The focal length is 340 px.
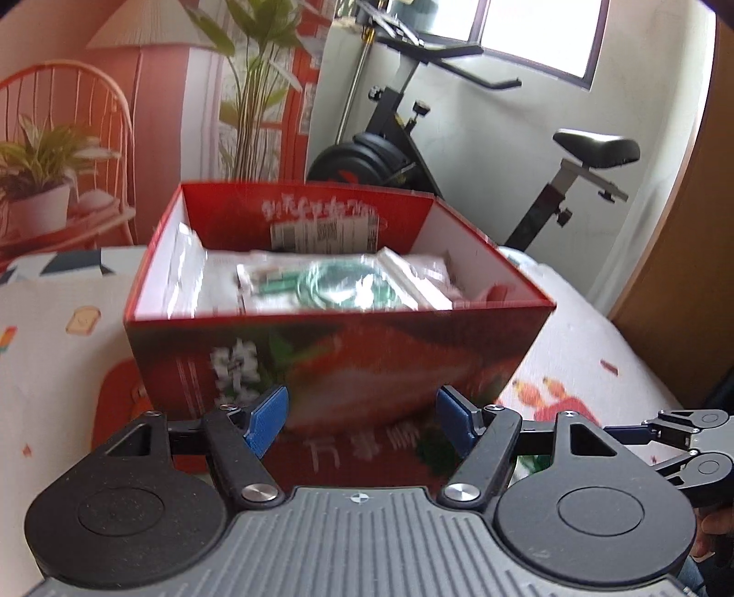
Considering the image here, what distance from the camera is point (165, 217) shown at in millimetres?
244

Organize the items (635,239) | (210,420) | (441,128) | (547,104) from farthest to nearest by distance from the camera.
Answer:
(441,128), (547,104), (635,239), (210,420)

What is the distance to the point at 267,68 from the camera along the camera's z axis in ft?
2.108

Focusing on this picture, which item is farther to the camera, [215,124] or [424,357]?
[215,124]

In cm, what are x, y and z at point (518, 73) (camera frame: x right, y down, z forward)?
(54.1, -81.3, 87.9)

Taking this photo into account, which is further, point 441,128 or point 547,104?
point 441,128

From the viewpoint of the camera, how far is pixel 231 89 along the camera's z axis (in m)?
0.615

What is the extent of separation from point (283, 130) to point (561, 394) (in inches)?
33.37

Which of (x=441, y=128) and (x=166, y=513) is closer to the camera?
(x=166, y=513)

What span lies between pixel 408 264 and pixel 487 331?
0.367 feet

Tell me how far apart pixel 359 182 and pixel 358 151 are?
0.363ft

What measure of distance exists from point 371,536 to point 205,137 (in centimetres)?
81.1

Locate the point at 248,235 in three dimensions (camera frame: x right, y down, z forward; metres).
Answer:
(-0.126, -0.084, 0.367)

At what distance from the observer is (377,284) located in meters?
0.286

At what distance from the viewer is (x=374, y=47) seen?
1150 mm

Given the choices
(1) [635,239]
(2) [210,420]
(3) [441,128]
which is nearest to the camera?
(2) [210,420]

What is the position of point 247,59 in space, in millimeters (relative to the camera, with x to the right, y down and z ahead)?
(-257, -567, 590)

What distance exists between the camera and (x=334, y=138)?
134.1 centimetres

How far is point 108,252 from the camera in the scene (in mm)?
411

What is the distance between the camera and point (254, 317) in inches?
6.64

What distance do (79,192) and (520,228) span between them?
107.0 centimetres

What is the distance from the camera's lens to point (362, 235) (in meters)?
0.412

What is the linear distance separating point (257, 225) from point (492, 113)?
41.53 inches
